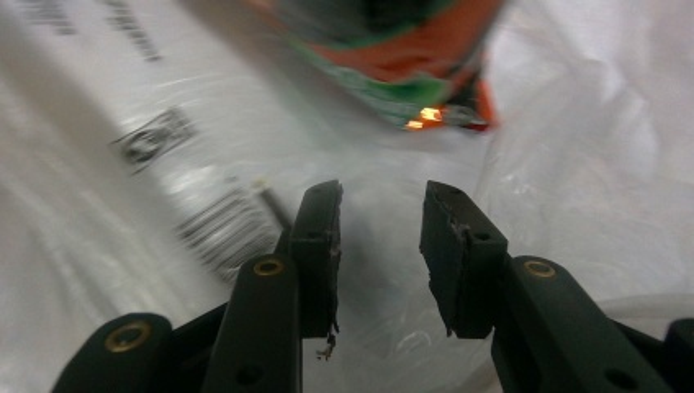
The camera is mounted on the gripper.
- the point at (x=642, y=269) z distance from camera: 14.3 centimetres.
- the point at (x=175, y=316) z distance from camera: 10.2 centimetres.
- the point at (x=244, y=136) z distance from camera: 13.6 centimetres.
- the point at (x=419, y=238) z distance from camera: 12.0 centimetres.
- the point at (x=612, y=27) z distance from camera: 18.8 centimetres.
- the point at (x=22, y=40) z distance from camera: 13.0 centimetres.
